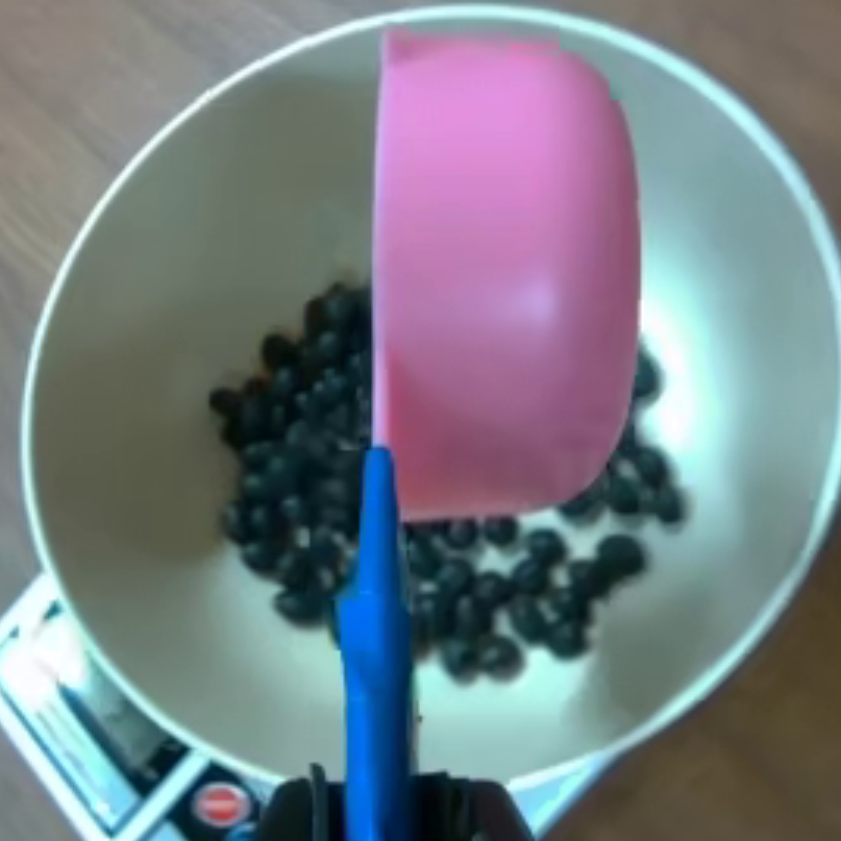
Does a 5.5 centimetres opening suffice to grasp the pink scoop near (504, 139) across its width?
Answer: Yes
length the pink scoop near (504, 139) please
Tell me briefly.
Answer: Probably 6.5 centimetres.
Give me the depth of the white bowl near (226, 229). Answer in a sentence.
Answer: I'd estimate 25.4 centimetres.
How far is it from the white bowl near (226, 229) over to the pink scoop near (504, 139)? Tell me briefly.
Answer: Close to 13.9 centimetres.
